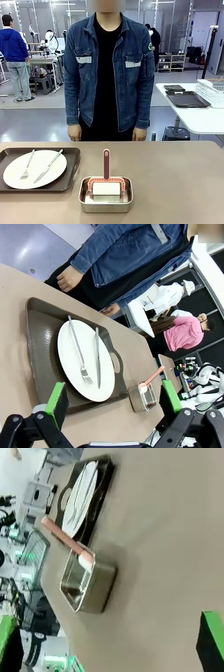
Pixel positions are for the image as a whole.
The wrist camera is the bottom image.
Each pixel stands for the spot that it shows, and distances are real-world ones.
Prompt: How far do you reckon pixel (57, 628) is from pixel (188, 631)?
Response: ~199.9 cm

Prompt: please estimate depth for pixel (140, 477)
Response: ~66.7 cm

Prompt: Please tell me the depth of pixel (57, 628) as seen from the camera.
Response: ~229.8 cm

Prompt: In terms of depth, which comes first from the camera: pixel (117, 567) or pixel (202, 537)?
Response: pixel (202, 537)

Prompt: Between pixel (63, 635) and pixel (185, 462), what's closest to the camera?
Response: pixel (185, 462)

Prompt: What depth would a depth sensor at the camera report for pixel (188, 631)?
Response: ~40.5 cm

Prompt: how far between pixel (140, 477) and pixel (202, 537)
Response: ~28.2 cm

